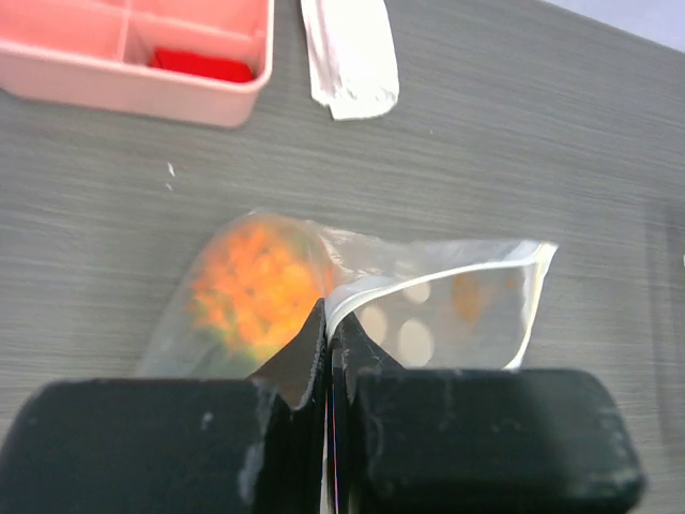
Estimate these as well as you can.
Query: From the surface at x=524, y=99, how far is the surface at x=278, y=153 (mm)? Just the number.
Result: 354
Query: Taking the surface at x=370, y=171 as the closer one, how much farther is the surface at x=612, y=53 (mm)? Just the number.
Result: 186
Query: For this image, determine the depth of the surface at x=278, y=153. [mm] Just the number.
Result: 432
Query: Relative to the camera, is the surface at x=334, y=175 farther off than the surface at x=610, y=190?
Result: No.
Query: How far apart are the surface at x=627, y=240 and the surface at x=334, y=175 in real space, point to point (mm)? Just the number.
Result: 417
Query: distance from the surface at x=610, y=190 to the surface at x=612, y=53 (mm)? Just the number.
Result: 242
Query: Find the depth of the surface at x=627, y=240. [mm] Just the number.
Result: 564
